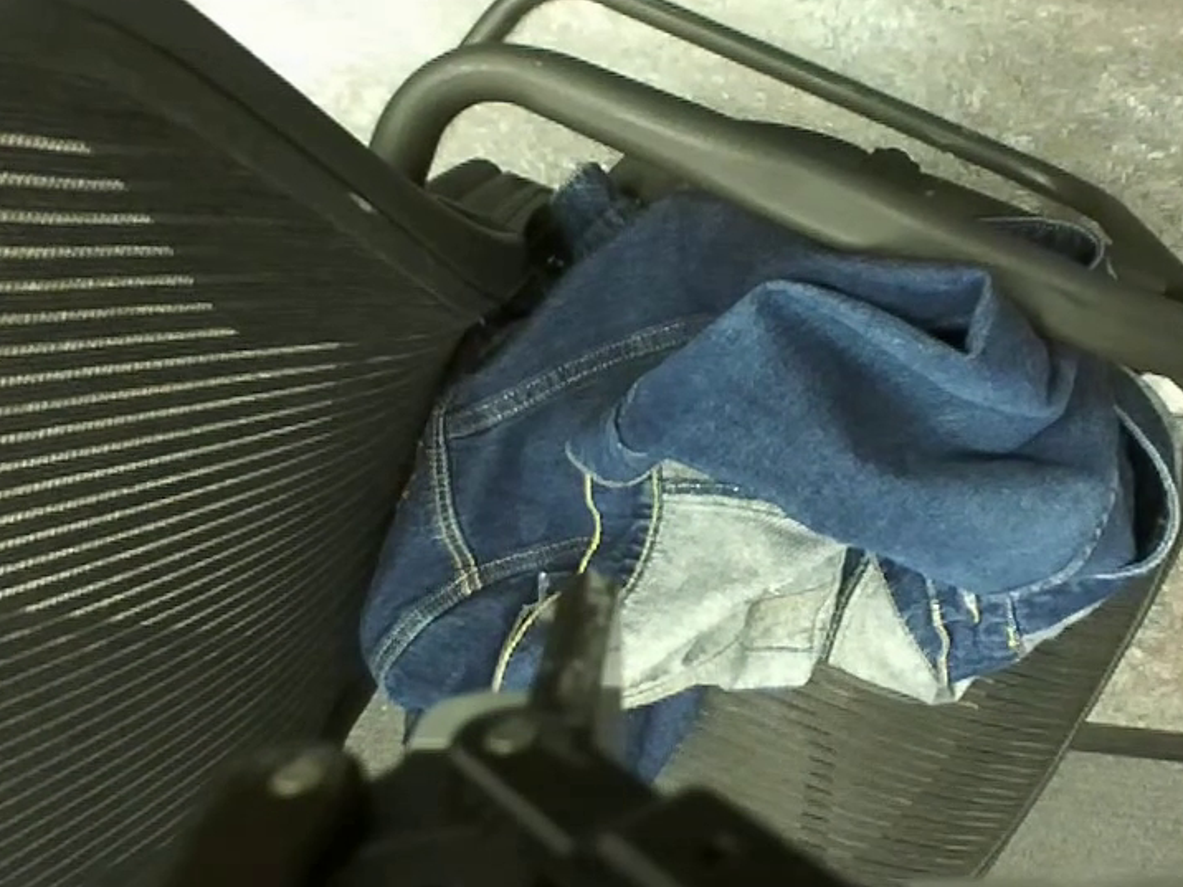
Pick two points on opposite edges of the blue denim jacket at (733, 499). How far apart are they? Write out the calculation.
Physical size ≈ 34.4 cm
Edge pixels: (429, 418), (1104, 599)
Apparent size = sqrt((1104 - 429)^2 + (599 - 418)^2) = 699 px
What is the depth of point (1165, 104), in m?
1.067
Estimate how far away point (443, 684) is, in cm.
63.0
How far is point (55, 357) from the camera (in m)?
0.349
